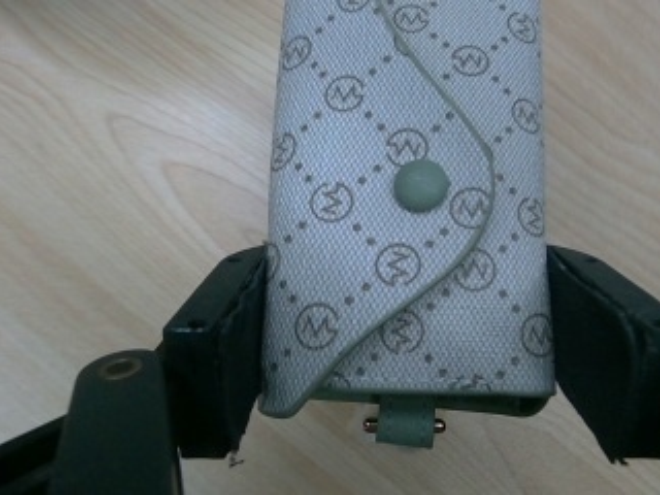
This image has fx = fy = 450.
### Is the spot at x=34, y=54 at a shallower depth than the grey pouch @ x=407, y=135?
nope

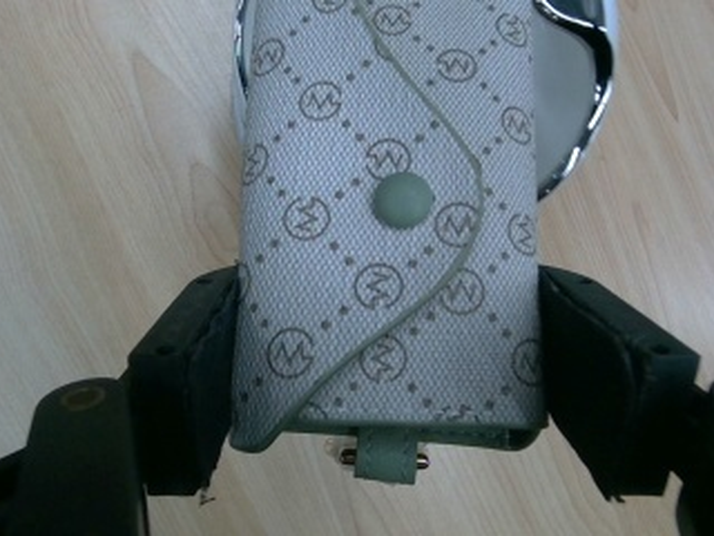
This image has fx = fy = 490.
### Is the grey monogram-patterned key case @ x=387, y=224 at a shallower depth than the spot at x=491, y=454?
yep

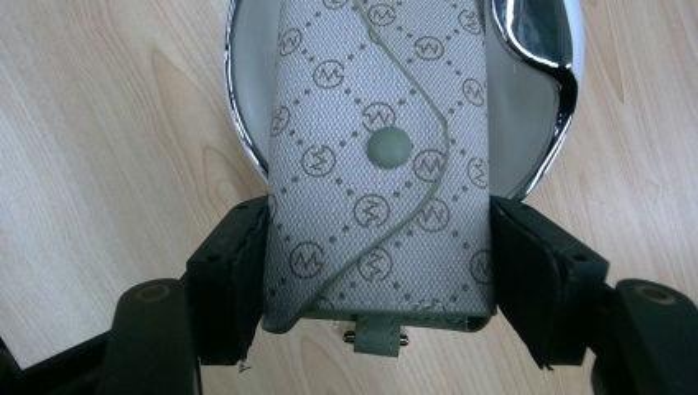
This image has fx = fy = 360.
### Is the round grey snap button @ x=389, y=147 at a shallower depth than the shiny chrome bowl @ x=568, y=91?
yep

